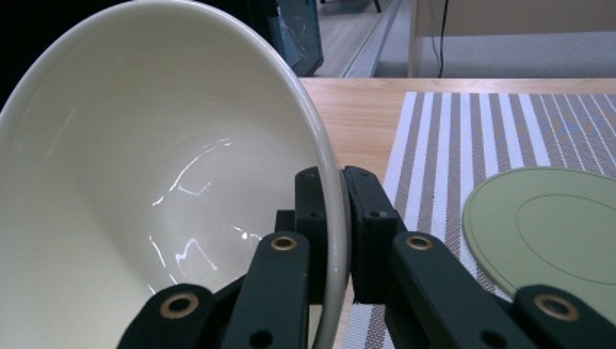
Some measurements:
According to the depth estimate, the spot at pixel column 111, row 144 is 16.3 centimetres from the camera.
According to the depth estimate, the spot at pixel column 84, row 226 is 16.1 centimetres from the camera.
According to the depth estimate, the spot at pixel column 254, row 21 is 137.6 centimetres from the camera.
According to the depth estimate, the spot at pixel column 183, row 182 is 17.1 centimetres from the camera.
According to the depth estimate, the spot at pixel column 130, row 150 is 16.7 centimetres from the camera.
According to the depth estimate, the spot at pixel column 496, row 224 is 25.6 centimetres from the camera.
